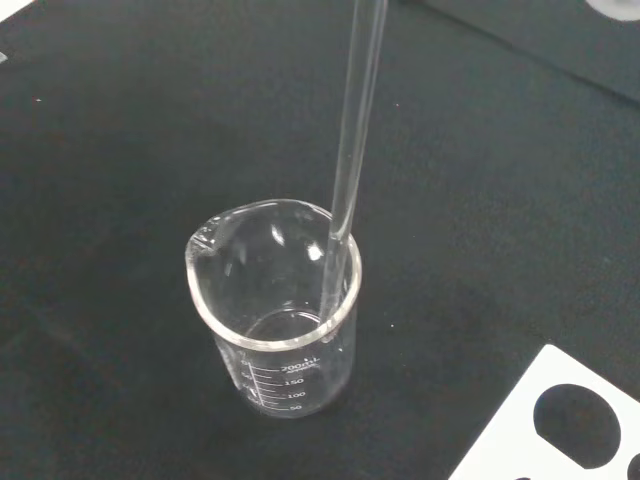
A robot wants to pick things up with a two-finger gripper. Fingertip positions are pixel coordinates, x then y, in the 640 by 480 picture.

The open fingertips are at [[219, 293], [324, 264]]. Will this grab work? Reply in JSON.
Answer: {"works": false, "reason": "too_narrow"}

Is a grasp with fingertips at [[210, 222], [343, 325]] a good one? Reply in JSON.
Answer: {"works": false, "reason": "finger_hits_object"}

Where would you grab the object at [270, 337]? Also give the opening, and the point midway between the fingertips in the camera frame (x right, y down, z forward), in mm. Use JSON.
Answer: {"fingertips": [[175, 321], [382, 285]], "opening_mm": 90, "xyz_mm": [-18, 27, 263]}

